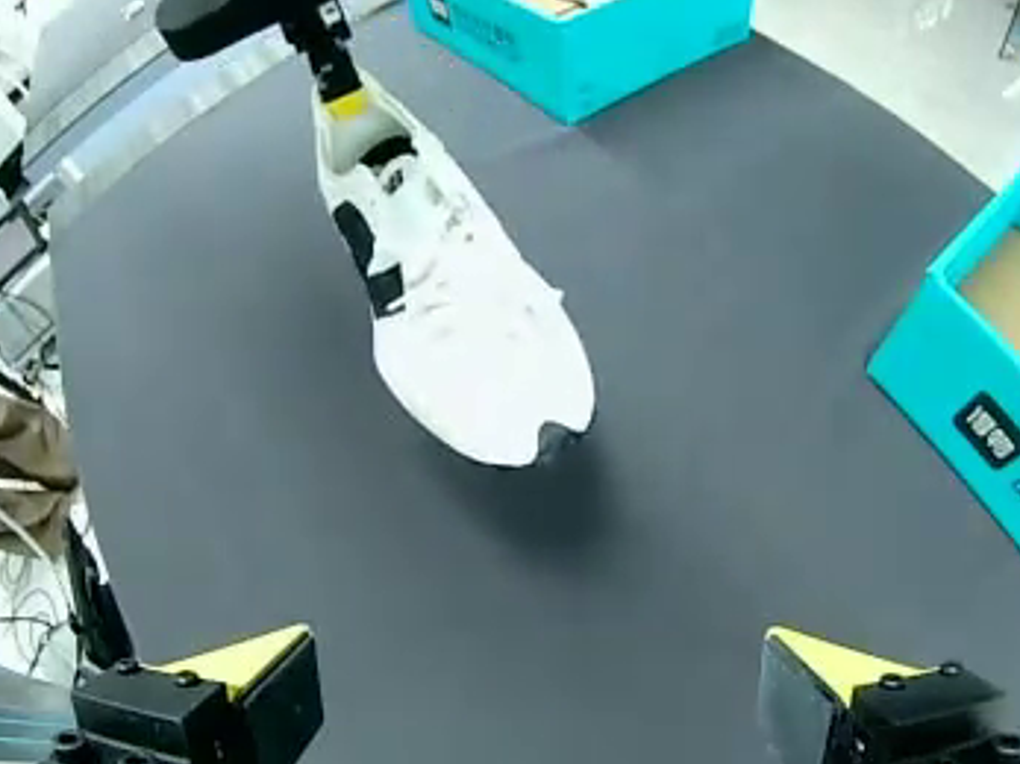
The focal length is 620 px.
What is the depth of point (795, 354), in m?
0.481
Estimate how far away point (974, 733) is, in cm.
6.4
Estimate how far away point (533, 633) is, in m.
0.422
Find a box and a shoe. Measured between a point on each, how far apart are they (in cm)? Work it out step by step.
Box: pixel (577, 60), depth ≈ 55.1 cm
Shoe: pixel (480, 354), depth ≈ 34.4 cm
Gap in the image plane ≈ 33.1 cm
Depth gap = 55.1 − 34.4 = 20.7 cm
Straight-line distance = √(gap in the image plane² + depth gap²) = √(33.1² + 20.7²) = 39.0 cm
